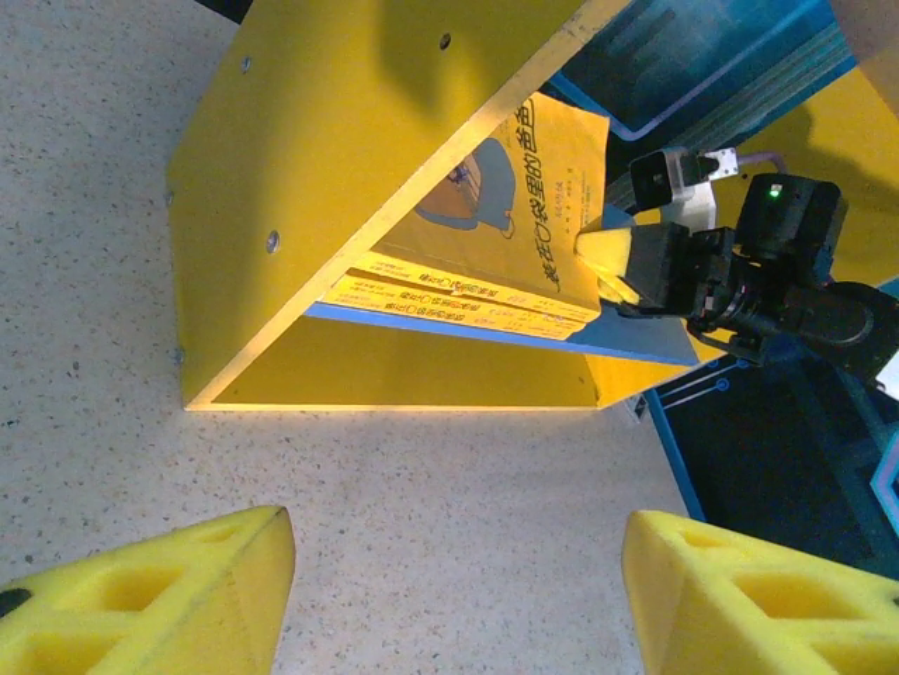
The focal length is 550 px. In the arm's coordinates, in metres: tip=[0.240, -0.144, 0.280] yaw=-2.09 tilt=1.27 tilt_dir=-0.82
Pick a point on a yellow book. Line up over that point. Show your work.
Yellow book: pixel (360, 288)
Spot straight below the gripper: below the image
Error right in the image ≈ 0.031 m
Error up in the image ≈ 0.151 m
Image right, in the arm's axes = (cos(yaw), sin(yaw)) = (cos(-2.09), sin(-2.09)) = (-0.496, -0.868)
Image up, in the arm's axes = (-sin(yaw), cos(yaw)) = (0.868, -0.496)
Move = error right × image right + error up × image up = 0.031 × (-0.496, -0.868) + 0.151 × (0.868, -0.496) = (0.116, -0.102) m
Target = tip + move = (0.240, -0.144) + (0.116, -0.102) = (0.356, -0.246) m
Length of the move = √(0.116² + (-0.102)²) = 0.154 m
Lined up before moving (within 0.02 m)? 0.154 ≥ 0.02, so no
